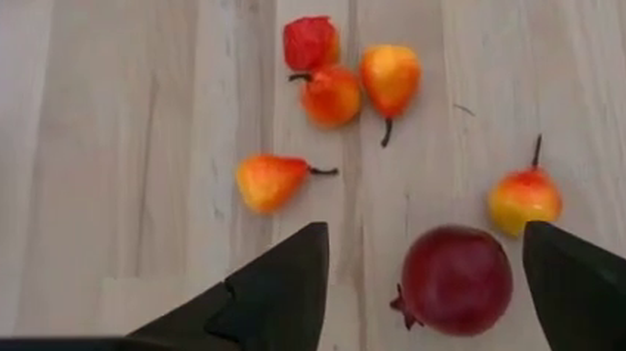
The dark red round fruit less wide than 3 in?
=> Yes
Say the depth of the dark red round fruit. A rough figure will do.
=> Approximately 8 in.
